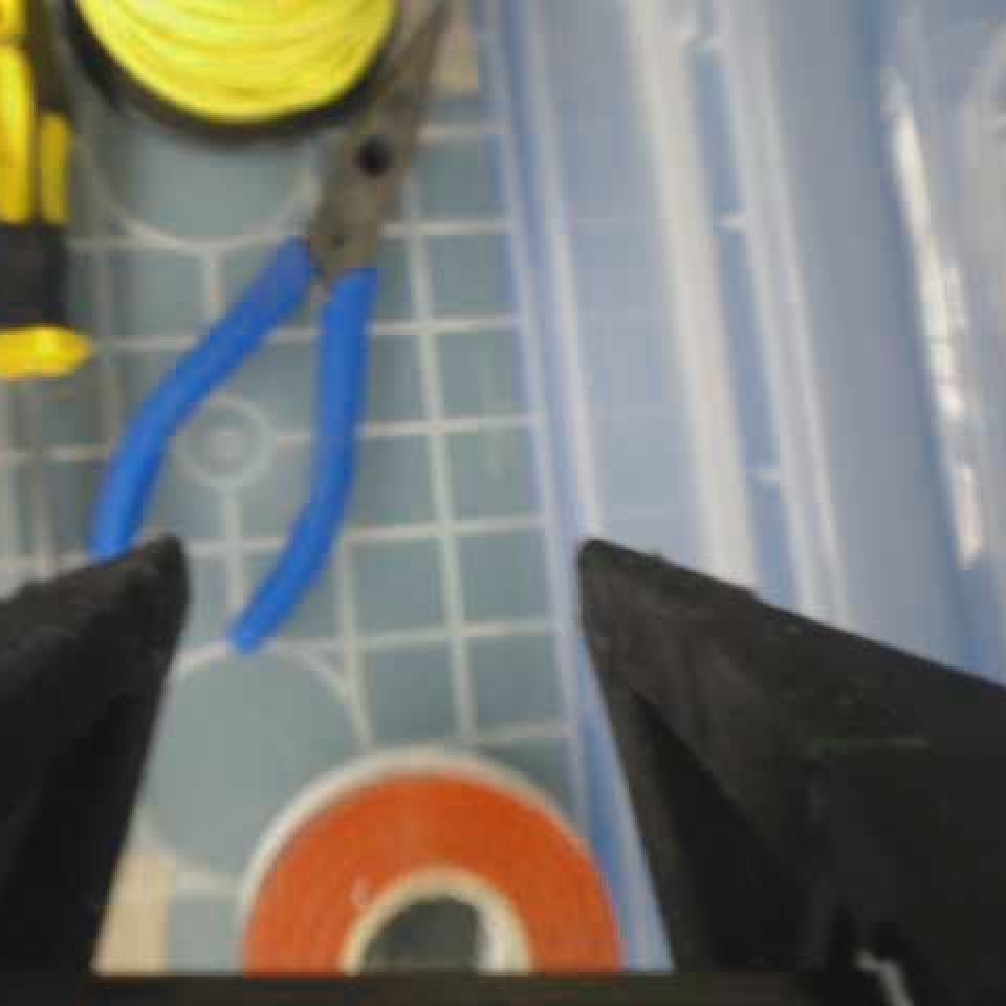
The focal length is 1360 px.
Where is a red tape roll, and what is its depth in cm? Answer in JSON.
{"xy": [413, 837], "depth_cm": 30.2}
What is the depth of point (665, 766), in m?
0.129
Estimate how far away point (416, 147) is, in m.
0.330
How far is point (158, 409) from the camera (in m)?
0.310
